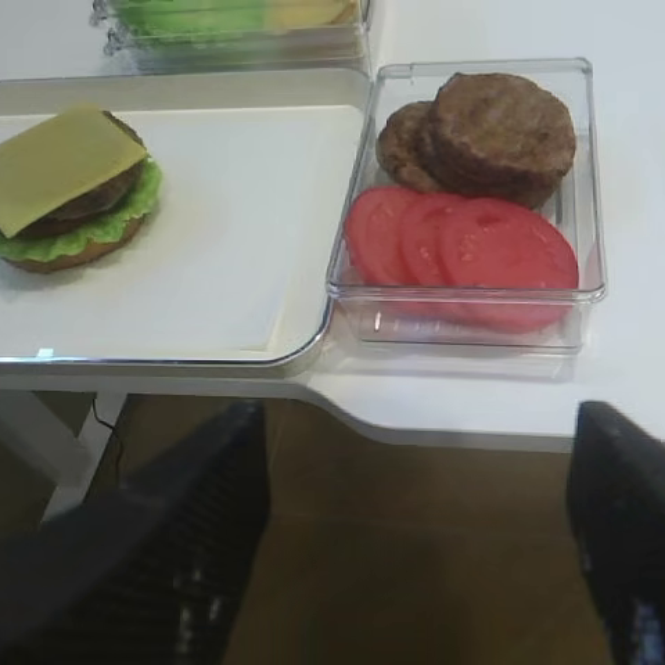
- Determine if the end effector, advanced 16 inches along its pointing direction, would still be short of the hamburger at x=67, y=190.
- No.
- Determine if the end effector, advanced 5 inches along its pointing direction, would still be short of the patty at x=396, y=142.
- Yes.
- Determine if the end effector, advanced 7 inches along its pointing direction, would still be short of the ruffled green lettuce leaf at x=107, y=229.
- Yes.
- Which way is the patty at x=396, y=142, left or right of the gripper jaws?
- Left.
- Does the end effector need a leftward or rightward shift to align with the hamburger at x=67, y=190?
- Left.
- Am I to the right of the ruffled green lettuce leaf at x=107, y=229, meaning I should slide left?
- Yes.
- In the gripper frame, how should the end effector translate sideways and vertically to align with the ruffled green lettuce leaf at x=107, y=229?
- 7.3 inches to the left, 1.4 inches down.
